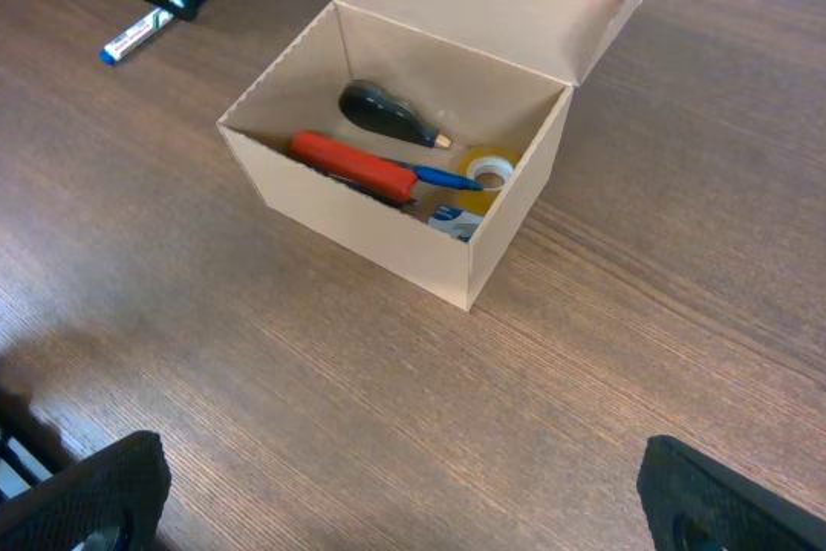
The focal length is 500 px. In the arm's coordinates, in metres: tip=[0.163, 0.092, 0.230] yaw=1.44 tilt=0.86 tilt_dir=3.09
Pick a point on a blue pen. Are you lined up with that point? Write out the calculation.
Blue pen: at (442, 178)
Where the gripper would land if lowered straight down: (437, 489)
Gap right in the image ~ 0.008 m
Gap up in the image ~ 0.217 m
Image right, in the arm's axes = (cos(yaw), sin(yaw)) = (cos(1.44), sin(1.44)) = (0.130, 0.991)
Image up, in the arm's axes = (-sin(yaw), cos(yaw)) = (-0.991, 0.130)
Move = gap right * image right + gap up * image up = 0.008 * (0.130, 0.991) + 0.217 * (-0.991, 0.130) = (-0.214, 0.036) m
New position = tip + move = (0.163, 0.092) + (-0.214, 0.036) = (-0.051, 0.128) m
Length of the move = sqrt((-0.214)**2 + 0.036**2) = 0.217 m
Lined up (within 0.02 m)? 0.217 >= 0.02, so no
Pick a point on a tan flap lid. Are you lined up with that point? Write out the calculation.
Tan flap lid: at (551, 35)
Where the gripper would land if lowered straight down: (437, 489)
Gap right in the image ~ 0.085 m
Gap up in the image ~ 0.284 m
Image right, in the arm's axes = (cos(yaw), sin(yaw)) = (cos(1.44), sin(1.44)) = (0.130, 0.991)
Image up, in the arm's axes = (-sin(yaw), cos(yaw)) = (-0.991, 0.130)
Move = gap right * image right + gap up * image up = 0.085 * (0.130, 0.991) + 0.284 * (-0.991, 0.130) = (-0.270, 0.121) m
New position = tip + move = (0.163, 0.092) + (-0.270, 0.121) = (-0.107, 0.213) m
Length of the move = sqrt((-0.270)**2 + 0.121**2) = 0.296 m
Lined up (within 0.02 m)? 0.296 >= 0.02, so no
